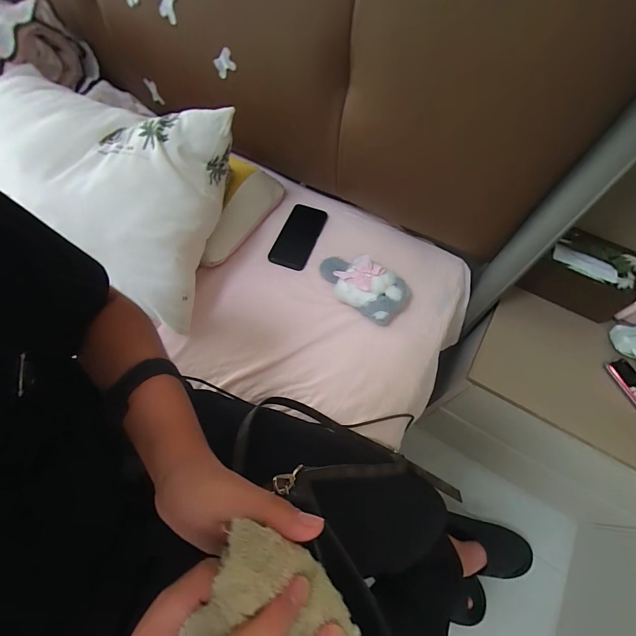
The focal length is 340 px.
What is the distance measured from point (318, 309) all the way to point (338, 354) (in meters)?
0.098

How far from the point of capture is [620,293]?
2.148 feet

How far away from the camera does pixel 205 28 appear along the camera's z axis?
55.1 cm

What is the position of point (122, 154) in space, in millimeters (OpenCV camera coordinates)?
(-298, -249, 514)

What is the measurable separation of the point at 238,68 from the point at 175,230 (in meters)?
0.325

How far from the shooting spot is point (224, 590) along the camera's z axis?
0.538 feet

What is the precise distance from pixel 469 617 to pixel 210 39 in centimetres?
131.9

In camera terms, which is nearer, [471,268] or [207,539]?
[207,539]

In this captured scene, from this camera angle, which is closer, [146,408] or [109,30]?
[146,408]

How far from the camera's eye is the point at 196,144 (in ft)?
1.776

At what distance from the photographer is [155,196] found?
1.671 ft

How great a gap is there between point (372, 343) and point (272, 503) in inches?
17.68

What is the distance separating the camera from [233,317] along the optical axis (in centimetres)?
64.3

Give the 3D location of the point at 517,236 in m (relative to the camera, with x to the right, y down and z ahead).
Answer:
(0.362, -0.147, 0.613)

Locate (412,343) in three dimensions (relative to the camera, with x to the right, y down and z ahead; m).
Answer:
(0.175, 0.047, 0.625)

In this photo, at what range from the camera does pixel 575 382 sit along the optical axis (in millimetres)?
711

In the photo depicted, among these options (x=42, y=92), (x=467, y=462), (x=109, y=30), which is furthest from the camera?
(x=467, y=462)

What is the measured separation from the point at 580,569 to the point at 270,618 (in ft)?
3.452

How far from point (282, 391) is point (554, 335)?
60.3cm

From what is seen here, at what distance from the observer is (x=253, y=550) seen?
0.171 m

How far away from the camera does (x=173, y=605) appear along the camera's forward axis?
0.194m

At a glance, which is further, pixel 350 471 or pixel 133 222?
pixel 133 222

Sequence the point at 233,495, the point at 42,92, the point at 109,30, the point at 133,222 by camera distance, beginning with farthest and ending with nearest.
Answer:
the point at 109,30 > the point at 42,92 > the point at 133,222 > the point at 233,495
